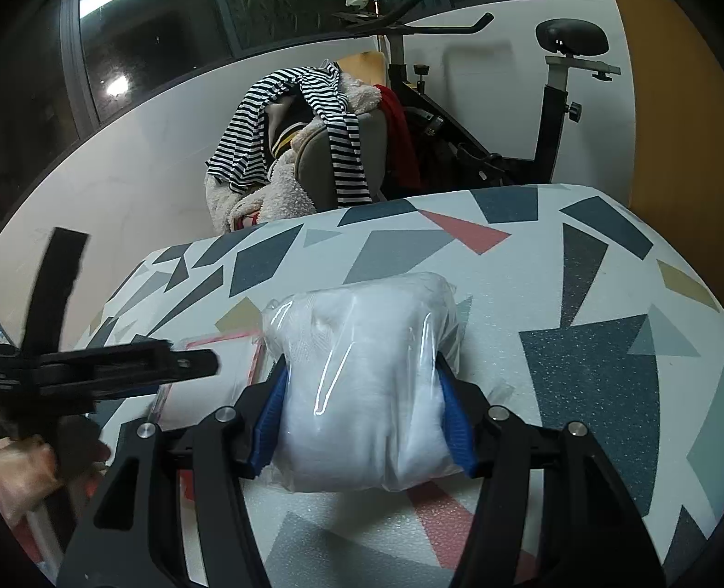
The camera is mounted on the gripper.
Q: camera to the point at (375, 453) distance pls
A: That's 8.6 centimetres.
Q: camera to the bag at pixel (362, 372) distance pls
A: That's 9.5 centimetres.
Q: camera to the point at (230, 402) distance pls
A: That's 18.7 centimetres.
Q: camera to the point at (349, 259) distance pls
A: That's 29.9 centimetres.
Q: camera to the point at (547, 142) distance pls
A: That's 54.8 centimetres.
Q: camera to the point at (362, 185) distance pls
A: That's 61.6 centimetres.
